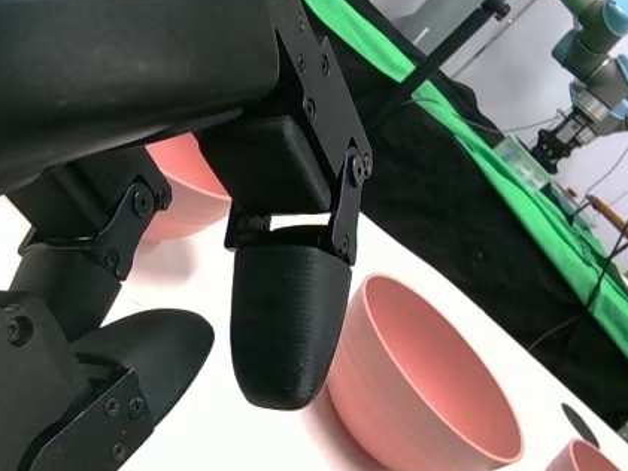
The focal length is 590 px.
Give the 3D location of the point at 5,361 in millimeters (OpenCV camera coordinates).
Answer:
(-44, 18, 81)

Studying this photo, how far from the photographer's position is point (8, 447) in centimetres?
8.1

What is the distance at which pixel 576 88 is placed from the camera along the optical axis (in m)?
1.419

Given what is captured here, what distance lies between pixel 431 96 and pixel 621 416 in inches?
27.07

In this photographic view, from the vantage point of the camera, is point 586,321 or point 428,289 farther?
point 586,321

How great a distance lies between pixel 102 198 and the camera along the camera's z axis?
131 millimetres

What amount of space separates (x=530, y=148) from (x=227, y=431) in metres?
1.411

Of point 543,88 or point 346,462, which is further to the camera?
point 543,88

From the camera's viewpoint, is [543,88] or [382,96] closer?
[382,96]

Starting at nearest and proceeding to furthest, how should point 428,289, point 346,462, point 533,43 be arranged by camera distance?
point 346,462 → point 428,289 → point 533,43

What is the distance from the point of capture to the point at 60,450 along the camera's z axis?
88 mm

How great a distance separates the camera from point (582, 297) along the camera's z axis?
3.371 feet

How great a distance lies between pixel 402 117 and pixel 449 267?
10.76 inches

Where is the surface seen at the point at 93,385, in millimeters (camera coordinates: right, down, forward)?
(-38, 26, 101)

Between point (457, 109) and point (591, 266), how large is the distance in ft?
1.456

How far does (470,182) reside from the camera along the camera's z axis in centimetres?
99.2

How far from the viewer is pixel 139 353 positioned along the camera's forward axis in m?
0.113

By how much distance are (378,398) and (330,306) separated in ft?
0.488

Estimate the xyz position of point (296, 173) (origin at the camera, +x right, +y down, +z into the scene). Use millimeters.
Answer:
(-4, -13, 126)

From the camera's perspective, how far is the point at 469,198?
1000mm

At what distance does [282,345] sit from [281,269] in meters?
0.016

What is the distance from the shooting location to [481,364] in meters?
0.344

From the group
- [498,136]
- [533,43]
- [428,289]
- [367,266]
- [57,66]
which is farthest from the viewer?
[533,43]
